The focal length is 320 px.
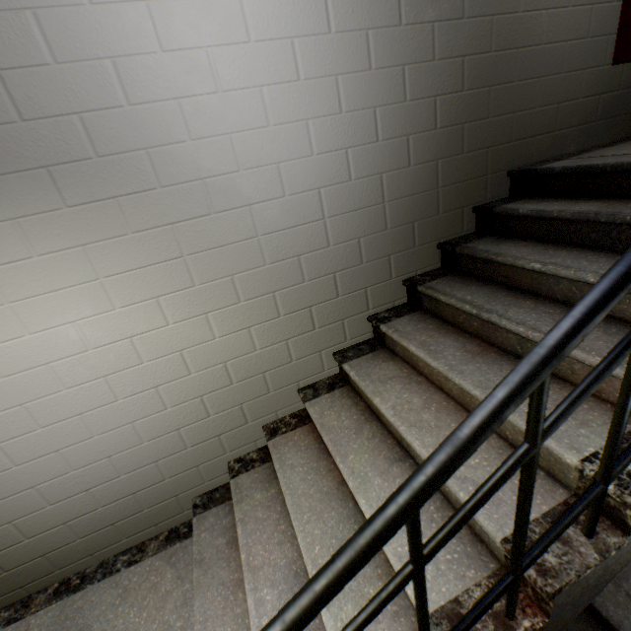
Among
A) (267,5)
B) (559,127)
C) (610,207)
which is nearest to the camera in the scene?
(267,5)

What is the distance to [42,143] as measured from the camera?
130cm

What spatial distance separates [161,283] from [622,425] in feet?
6.00

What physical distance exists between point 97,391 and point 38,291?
0.59 metres

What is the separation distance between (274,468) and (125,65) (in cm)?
222

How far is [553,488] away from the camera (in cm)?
111

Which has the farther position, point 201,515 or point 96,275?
point 201,515

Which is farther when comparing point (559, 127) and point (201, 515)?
point (559, 127)

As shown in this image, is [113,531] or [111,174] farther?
[113,531]

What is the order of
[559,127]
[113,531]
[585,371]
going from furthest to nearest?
[559,127] → [113,531] → [585,371]

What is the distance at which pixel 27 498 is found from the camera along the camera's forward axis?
5.82ft

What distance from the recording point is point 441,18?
1680 millimetres

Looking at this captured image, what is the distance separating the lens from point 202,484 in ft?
7.11

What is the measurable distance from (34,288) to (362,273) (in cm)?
171

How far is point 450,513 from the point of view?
127 centimetres

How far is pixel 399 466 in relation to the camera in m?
1.50

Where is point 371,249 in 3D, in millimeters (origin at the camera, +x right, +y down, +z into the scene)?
(355, -417, 2008)

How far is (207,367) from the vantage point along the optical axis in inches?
74.3

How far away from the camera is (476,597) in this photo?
1024 millimetres

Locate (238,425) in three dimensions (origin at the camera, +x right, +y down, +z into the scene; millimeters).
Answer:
(-516, 734, 2105)

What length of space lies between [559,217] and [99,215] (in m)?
2.29

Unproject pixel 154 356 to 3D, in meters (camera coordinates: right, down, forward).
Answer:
(-0.90, 0.23, 1.75)

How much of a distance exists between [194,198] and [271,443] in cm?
150
